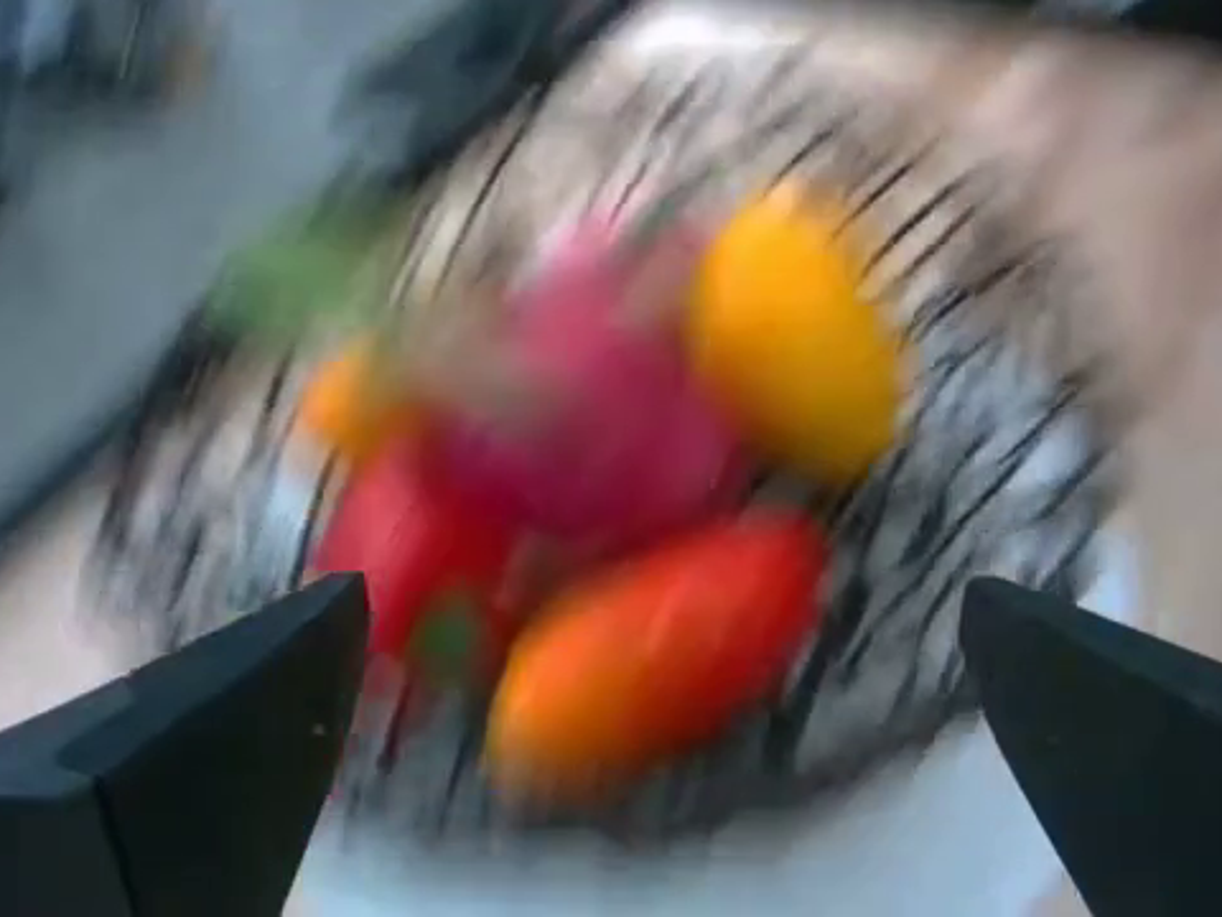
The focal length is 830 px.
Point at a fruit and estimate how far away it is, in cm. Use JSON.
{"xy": [658, 648], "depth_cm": 24.7}
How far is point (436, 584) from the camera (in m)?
0.264
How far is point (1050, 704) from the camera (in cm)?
8.9
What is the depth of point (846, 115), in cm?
51.0
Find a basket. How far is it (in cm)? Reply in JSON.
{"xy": [716, 113], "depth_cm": 53.6}
